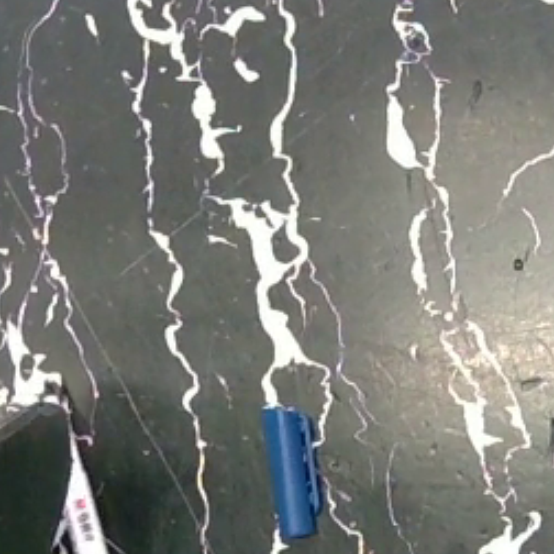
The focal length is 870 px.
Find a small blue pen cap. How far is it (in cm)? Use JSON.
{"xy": [286, 425], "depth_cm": 27.9}
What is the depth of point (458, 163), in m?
0.29
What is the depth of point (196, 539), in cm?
29.0
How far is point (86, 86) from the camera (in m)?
0.33
